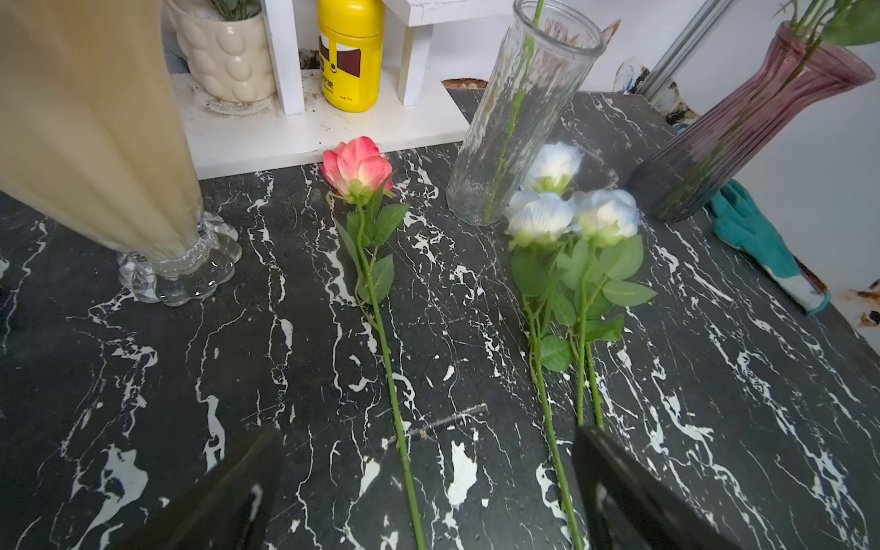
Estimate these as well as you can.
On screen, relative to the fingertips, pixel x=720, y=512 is lower.
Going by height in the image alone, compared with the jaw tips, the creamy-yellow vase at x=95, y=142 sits higher.
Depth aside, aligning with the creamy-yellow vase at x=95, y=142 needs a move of 6 inches left and 3 inches up.
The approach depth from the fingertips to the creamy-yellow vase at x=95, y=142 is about 3 inches.
